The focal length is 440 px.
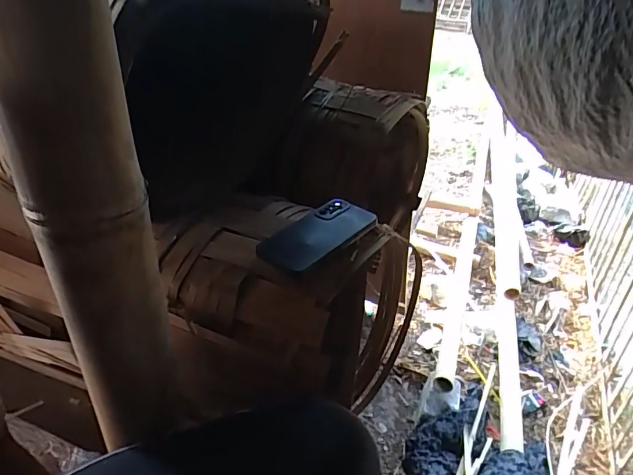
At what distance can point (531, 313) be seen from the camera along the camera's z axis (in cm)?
198.7

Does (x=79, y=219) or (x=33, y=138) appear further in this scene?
(x=79, y=219)

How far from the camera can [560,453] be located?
135.3 cm

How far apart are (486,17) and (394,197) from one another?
25.64 inches

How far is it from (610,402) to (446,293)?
0.730 metres

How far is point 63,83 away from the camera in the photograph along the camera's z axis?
0.267 metres

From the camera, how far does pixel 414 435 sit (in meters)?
1.329

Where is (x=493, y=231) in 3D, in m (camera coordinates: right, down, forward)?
(1.073, -0.033, 2.653)

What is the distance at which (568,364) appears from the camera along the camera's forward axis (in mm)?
1726

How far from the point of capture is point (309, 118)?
2.852ft

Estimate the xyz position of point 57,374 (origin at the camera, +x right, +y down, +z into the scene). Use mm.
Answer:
(-352, 187, 596)

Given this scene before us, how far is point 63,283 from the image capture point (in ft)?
1.111

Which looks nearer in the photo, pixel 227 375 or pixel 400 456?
pixel 227 375

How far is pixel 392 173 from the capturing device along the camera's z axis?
1.188m

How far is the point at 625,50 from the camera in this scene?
71.6cm

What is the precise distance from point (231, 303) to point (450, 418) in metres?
1.051

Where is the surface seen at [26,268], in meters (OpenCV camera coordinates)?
(-0.363, 0.039, 0.549)

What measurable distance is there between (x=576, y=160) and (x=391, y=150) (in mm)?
490

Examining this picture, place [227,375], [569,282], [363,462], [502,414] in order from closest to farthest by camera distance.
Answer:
[363,462] → [227,375] → [502,414] → [569,282]

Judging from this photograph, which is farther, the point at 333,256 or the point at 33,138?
the point at 333,256

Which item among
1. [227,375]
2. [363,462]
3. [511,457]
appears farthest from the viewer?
[511,457]

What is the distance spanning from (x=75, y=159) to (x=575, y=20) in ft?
2.959

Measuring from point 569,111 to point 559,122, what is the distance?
9.8 cm
